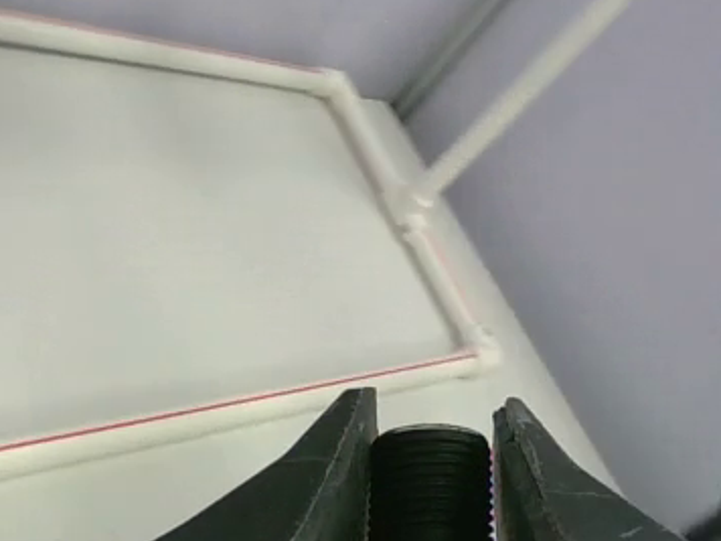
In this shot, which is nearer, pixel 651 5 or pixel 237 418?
pixel 237 418

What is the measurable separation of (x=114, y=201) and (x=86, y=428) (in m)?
0.23

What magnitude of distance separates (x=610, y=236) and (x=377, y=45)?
36.8cm

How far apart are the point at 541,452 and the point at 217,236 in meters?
0.63

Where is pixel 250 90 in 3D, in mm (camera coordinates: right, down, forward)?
(-118, -195, 885)

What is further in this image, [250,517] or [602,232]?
[602,232]

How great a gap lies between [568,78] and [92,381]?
636mm

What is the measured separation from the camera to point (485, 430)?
769mm

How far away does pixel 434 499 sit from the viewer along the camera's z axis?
0.12 meters

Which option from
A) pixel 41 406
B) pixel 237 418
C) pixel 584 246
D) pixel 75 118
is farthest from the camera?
pixel 584 246

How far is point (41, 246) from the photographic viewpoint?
607mm

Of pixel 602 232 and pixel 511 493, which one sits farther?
pixel 602 232

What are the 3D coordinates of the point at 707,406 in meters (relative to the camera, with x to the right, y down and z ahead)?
(0.371, 0.145, 0.810)

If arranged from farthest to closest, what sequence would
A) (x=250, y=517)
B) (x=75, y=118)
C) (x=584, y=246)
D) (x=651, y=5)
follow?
1. (x=584, y=246)
2. (x=651, y=5)
3. (x=75, y=118)
4. (x=250, y=517)

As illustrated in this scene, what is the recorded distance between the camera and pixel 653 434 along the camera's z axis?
2.803 feet

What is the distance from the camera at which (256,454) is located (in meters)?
0.60

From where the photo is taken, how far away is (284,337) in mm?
690

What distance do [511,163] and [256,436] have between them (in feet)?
1.73

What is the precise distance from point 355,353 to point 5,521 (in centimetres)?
33.8

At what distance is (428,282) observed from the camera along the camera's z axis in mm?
861

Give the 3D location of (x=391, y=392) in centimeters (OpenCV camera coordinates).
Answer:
(2.9, 11.2, 72.2)

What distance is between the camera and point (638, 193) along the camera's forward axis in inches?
33.91

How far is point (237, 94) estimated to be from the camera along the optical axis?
34.23 inches
